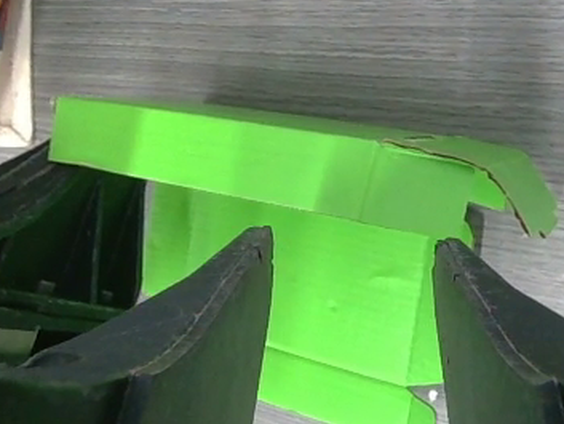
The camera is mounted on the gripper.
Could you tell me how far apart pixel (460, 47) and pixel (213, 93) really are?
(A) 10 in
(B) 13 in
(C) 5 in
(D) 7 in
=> (C)
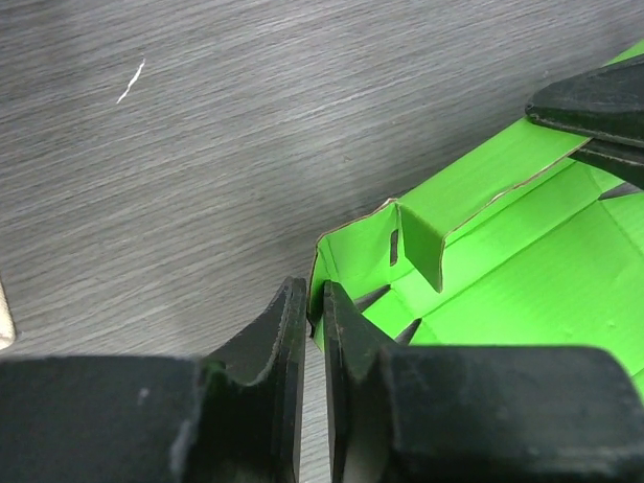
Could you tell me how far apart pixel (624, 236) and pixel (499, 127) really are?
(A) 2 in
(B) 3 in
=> (B)
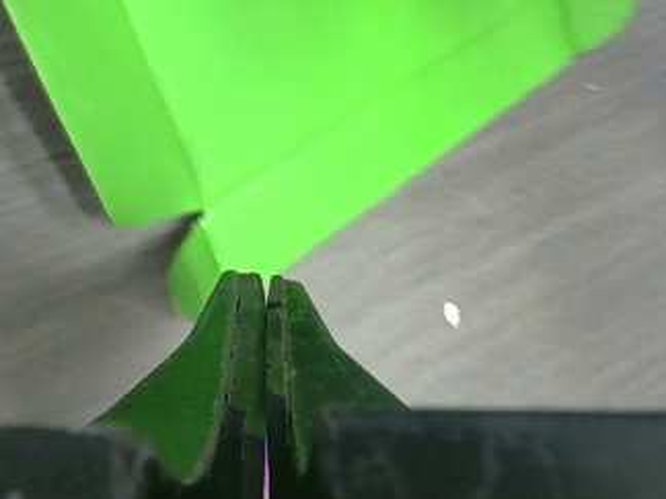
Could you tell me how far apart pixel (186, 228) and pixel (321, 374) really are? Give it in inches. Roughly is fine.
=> 3 in
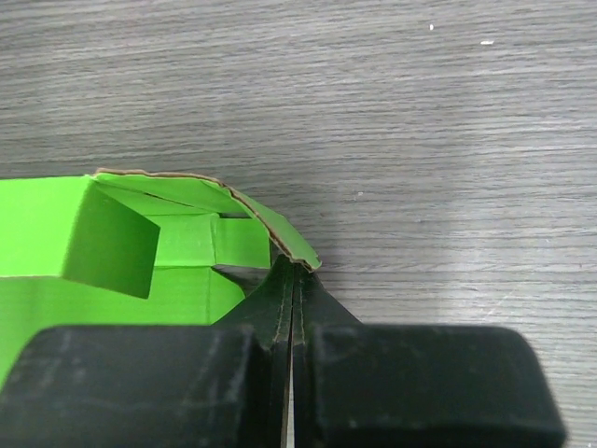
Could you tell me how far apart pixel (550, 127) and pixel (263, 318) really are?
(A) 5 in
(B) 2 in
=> (A)
